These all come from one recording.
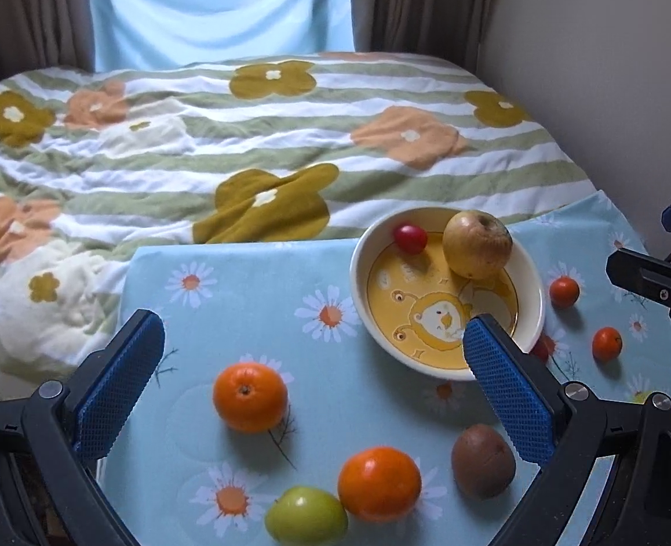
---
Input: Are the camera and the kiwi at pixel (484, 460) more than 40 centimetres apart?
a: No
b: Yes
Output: a
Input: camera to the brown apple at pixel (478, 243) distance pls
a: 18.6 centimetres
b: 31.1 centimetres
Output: b
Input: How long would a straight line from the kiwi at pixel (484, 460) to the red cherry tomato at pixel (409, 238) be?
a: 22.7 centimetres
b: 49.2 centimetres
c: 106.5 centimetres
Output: a
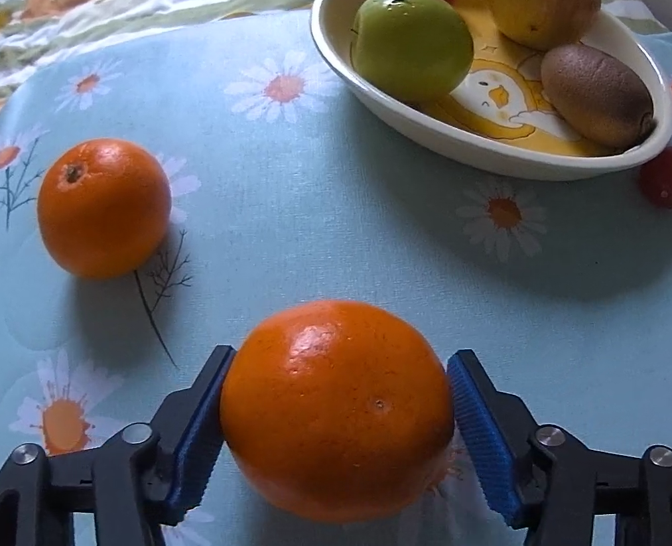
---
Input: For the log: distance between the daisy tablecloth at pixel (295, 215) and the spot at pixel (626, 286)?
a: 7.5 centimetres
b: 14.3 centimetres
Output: b
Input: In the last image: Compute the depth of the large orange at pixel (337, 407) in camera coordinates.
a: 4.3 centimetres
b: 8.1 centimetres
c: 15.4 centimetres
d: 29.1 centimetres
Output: b
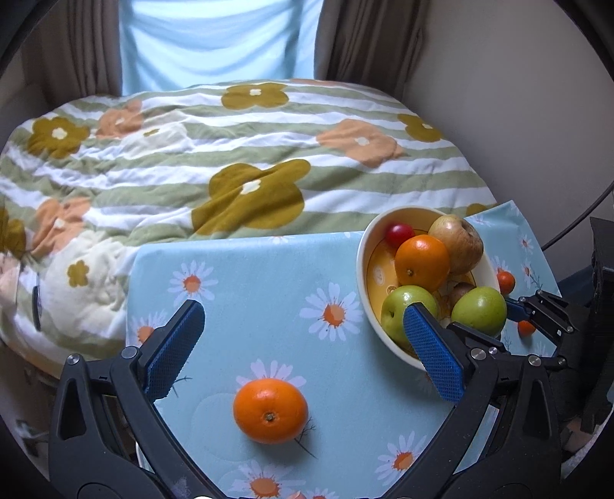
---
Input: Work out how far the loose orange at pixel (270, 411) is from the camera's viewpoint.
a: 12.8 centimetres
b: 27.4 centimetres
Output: a
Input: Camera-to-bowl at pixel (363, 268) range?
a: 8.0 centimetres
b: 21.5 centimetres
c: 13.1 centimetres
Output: b
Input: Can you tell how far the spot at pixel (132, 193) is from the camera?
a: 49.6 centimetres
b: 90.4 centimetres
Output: a
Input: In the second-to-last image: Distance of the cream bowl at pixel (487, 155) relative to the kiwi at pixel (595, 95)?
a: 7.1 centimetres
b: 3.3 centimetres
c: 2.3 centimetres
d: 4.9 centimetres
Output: a
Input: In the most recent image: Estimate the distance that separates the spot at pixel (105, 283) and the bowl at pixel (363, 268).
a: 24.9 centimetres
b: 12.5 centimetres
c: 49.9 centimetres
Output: c
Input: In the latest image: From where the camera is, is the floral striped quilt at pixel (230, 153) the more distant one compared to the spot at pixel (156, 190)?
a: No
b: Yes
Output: b
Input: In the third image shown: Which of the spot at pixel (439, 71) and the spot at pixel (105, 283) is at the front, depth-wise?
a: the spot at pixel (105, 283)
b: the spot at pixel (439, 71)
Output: a
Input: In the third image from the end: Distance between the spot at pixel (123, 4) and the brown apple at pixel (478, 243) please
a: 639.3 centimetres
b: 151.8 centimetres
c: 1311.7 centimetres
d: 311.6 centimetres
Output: b
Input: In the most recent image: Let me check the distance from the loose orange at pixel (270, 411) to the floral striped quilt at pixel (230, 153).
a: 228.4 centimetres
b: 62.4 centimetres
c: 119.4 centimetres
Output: b
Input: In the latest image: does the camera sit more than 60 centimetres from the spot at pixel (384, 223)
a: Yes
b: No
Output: b
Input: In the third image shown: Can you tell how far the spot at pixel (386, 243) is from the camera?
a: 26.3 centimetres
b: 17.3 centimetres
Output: a
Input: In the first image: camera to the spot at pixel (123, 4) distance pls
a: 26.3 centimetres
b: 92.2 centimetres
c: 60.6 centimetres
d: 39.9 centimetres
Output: b
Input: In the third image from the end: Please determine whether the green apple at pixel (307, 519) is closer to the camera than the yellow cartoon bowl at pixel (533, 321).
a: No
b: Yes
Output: b
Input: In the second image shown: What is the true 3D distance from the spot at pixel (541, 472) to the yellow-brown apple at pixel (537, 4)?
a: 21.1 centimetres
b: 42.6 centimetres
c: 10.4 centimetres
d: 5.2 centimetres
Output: a
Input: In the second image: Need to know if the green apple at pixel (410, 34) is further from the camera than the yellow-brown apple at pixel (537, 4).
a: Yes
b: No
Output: b
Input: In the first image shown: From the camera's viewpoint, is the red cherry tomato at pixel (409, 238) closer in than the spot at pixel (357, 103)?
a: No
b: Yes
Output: b
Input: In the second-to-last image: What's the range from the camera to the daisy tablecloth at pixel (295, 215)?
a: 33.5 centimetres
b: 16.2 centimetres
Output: b
